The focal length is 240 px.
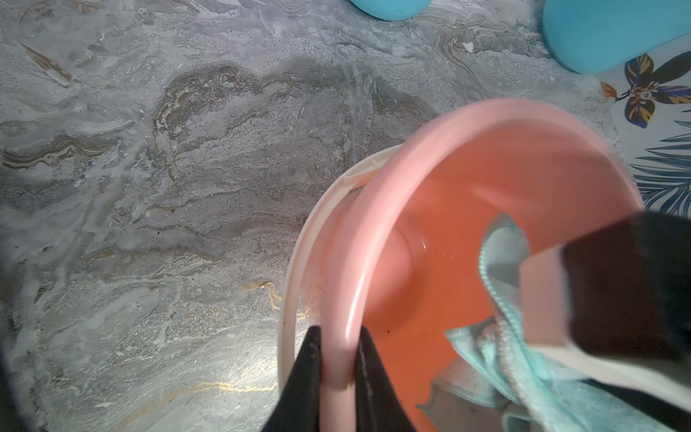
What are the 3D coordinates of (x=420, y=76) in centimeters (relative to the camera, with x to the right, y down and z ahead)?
(10.5, -16.1, 32.1)

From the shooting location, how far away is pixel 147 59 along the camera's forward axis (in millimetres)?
230

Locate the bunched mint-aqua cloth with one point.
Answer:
(515, 359)

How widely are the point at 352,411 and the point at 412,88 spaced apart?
327 mm

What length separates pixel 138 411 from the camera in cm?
20.1

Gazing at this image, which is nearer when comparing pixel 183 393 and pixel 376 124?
pixel 183 393

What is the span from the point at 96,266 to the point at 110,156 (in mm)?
90

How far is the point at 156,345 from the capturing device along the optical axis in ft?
0.688

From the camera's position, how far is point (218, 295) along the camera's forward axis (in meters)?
0.227

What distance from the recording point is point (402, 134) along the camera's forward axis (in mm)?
304

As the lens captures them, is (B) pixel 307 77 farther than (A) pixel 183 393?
Yes

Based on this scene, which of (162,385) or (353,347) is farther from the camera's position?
(162,385)

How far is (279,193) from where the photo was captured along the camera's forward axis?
25.2cm

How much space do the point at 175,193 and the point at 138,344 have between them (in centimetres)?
12.5

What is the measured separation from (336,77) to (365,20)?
89 mm

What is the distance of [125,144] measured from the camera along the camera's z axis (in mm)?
218

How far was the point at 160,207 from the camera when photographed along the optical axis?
0.727 ft

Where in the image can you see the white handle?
[299,262]

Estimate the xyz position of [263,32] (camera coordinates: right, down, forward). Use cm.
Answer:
(-8.6, -18.0, 26.9)
